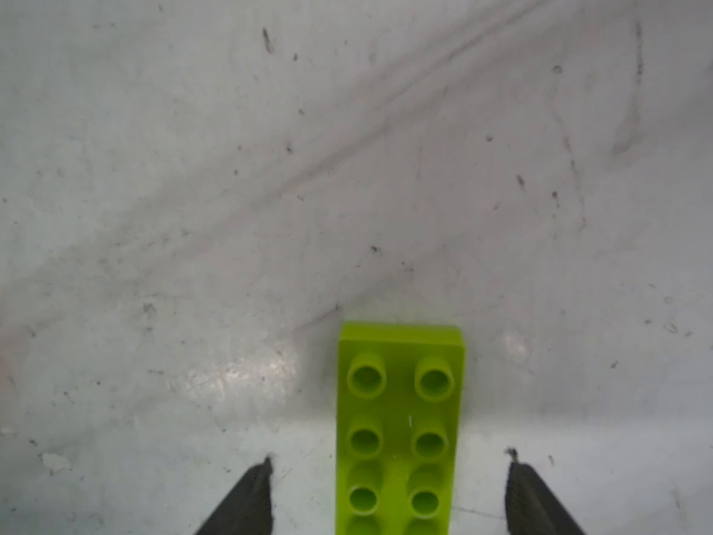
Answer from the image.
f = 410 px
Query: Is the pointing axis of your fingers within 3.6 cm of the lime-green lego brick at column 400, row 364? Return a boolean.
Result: True
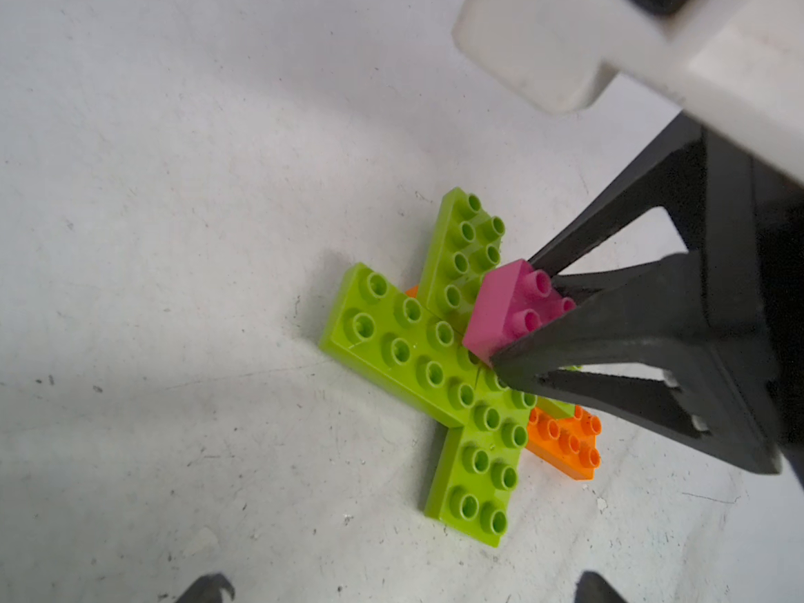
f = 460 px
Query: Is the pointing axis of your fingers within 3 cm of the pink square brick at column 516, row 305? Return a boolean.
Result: False
